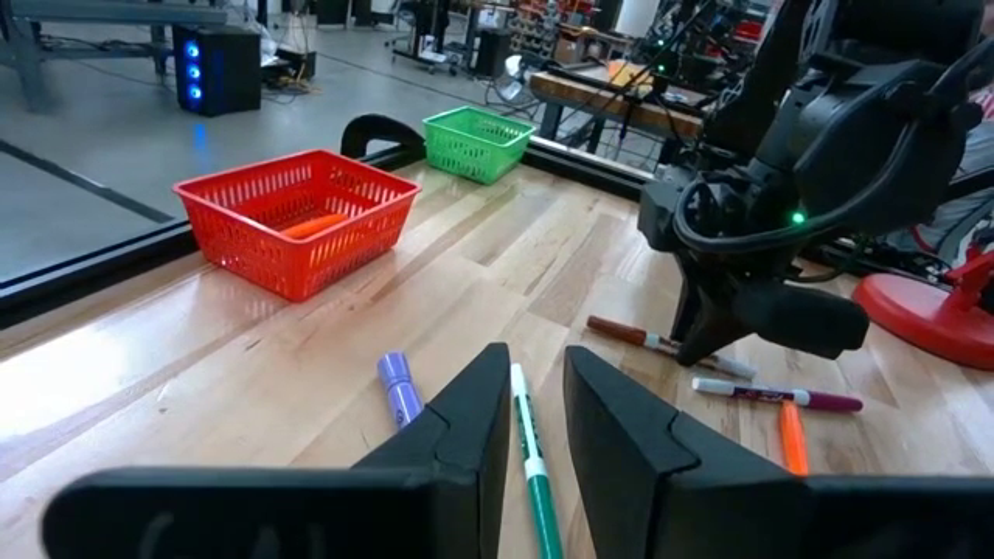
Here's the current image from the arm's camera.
How much left-right adjustment before the fingers are lined up with the purple marker at (399, 390)? Tell me briefly.

Maybe 0.067 meters to the left.

How far does the arm still need to advance before the fingertips are even with the purple marker at (399, 390)? Tell me briefly.

Estimated 0.147 meters.

Along the direction of approach, how far does the green marker at (527, 427) lie ahead of the tips? Tell me briefly.

Estimated 0.143 meters.

